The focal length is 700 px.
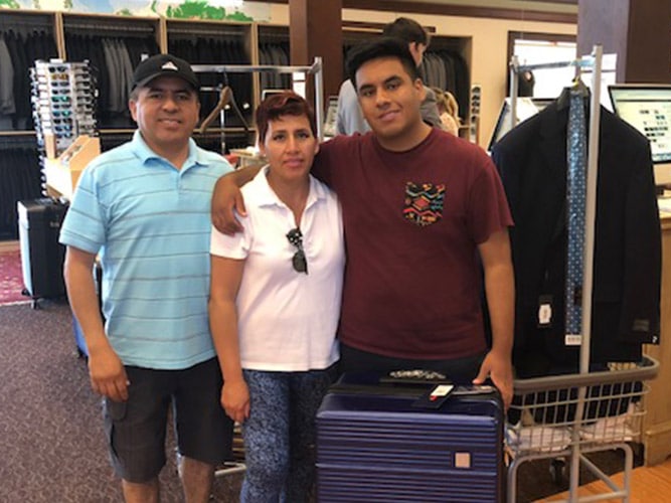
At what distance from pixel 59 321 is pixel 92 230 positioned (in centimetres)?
333

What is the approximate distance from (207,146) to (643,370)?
6.50 metres

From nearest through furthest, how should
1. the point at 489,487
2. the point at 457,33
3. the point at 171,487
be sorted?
the point at 489,487 → the point at 171,487 → the point at 457,33

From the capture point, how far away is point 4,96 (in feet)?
21.9

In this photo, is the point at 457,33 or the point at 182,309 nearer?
the point at 182,309

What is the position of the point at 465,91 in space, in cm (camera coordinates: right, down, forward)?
(169, -208, 904)

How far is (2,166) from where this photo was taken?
692 cm

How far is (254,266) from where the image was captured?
1747 millimetres

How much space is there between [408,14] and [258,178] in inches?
309

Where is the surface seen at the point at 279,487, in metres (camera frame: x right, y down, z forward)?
(-0.15, 0.62, 1.83)

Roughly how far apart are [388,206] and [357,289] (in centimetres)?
23

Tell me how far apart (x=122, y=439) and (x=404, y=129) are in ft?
3.65

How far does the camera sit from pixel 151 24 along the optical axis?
24.0 ft

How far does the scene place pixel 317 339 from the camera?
5.85 ft

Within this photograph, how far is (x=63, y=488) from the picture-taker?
2.67m

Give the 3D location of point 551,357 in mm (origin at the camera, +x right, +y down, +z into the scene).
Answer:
(635, 312, 2044)

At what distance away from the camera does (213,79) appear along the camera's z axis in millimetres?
7393

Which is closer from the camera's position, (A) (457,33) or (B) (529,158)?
(B) (529,158)

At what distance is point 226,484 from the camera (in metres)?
2.67

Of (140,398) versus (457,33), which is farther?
(457,33)

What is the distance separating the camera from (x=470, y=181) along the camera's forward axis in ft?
5.46

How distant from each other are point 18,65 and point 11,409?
4448 mm

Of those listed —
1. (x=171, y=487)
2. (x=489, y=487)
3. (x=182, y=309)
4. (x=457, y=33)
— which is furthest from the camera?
(x=457, y=33)
